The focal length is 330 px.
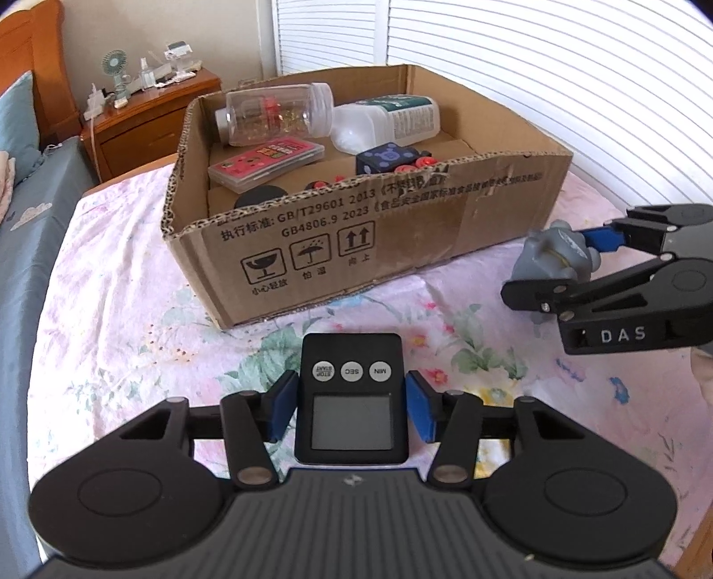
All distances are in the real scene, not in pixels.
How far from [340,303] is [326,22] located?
1021 mm

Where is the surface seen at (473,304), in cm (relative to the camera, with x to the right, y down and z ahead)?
(7.5, 0.3, 19.6)

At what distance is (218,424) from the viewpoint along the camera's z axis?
0.300 feet

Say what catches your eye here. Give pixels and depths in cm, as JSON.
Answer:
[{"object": "cluttered wooden nightstand", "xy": [147, 120], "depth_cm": 75.9}]

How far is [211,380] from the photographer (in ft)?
0.544

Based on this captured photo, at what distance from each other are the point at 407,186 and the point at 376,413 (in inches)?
4.22

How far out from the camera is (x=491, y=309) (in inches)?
7.60

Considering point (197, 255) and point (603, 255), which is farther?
point (603, 255)

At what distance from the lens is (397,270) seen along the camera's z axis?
0.654 ft

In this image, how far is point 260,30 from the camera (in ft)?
3.336

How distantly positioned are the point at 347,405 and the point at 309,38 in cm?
120.6

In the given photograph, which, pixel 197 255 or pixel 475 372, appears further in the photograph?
pixel 475 372

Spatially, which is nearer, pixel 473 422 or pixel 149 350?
pixel 473 422

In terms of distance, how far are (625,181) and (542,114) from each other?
17.0cm

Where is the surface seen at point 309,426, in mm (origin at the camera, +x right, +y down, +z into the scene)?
(-20, 57, 140)

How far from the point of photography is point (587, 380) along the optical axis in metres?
0.161

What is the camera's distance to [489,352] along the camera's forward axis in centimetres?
17.5

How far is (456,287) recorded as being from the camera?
0.203 m
